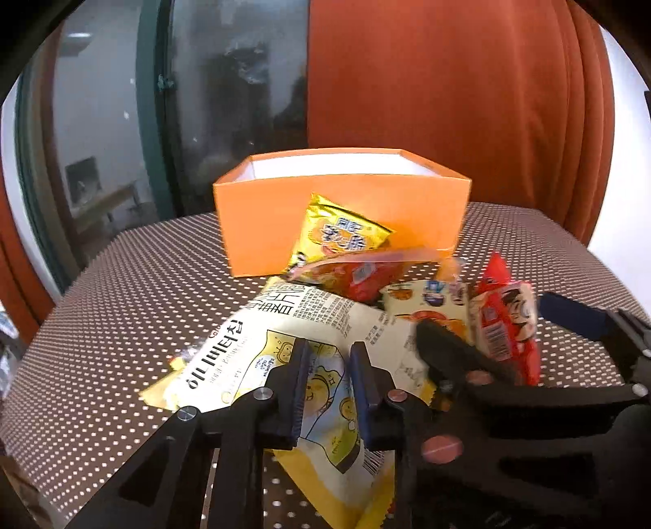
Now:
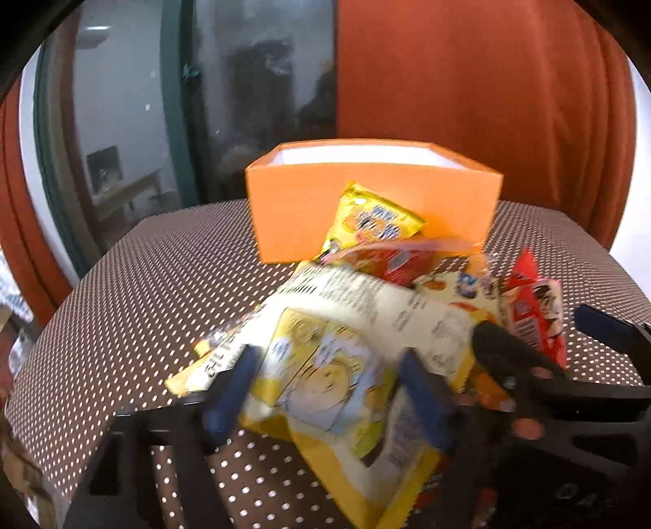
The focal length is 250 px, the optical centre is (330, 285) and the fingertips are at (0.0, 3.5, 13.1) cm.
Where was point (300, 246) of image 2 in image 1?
[270, 259]
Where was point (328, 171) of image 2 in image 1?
[294, 184]
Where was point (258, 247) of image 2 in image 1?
[229, 262]
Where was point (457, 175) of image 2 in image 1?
[424, 182]
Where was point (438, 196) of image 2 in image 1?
[405, 204]
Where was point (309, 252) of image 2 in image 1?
[278, 264]
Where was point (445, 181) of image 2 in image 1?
[412, 189]
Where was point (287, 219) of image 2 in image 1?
[254, 234]
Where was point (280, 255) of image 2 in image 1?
[250, 269]
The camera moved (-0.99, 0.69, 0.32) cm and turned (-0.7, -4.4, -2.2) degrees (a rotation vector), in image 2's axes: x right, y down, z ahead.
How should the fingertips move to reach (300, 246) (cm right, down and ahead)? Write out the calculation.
Match in image 1: (270, 259)
Lens distortion: small
Corrected for the turn = (270, 259) rotated by (0.7, 4.4, 2.2) degrees = (291, 254)
Shift in x = 291 − 300 = -9 px, too small to triangulate
Depth by eye ≈ 21.9 cm
Right of the camera = (x − centre x) × depth / focal length = (300 − 330) × 21.9 / 250 = -2.6 cm
Down from the camera = (y − centre y) × depth / focal length = (246 − 285) × 21.9 / 250 = -3.4 cm
Offset = (right, down, depth) − fingertips = (-2.6, -3.4, 21.9) − (0.0, 3.5, 13.1) = (-2.6, -6.9, 8.8) cm
Would closing now pinch that exact spot? no
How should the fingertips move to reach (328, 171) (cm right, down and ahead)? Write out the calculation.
Match in image 1: (294, 184)
Lens distortion: too large to triangulate
Depth by eye ≈ 17.7 cm
Right of the camera ≈ -0.1 cm
Down from the camera ≈ -8.7 cm
Offset = (right, down, depth) − fingertips = (-0.1, -8.7, 17.7) − (0.0, 3.5, 13.1) = (-0.1, -12.2, 4.6) cm
Would closing now pinch that exact spot? no
